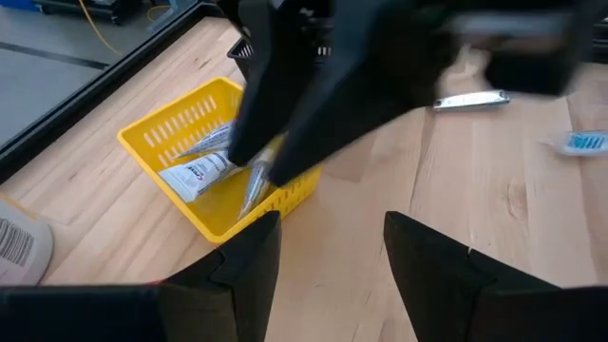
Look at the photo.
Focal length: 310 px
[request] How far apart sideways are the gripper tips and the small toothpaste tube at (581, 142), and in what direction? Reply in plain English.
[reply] For the small toothpaste tube at (581, 142): 23.4 centimetres to the right.
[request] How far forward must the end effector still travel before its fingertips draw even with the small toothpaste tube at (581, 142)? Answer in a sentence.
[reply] It's 16.9 centimetres.
